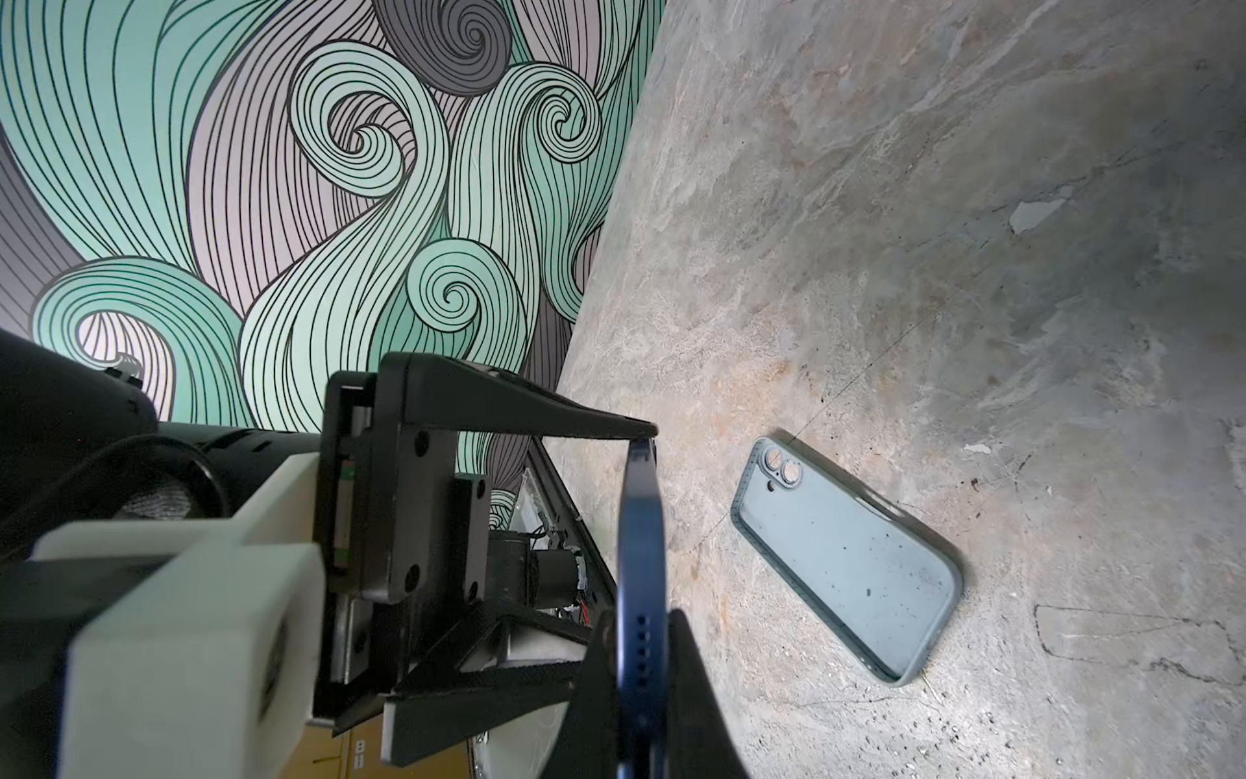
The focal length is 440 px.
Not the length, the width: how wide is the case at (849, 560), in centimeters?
Maybe 8.3 cm.
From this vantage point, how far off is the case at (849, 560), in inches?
Somewhere near 10.5 in.
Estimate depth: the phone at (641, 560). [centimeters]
It's about 6.8 cm away.
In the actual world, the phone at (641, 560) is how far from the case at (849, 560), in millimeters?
Somewhere around 248 mm.
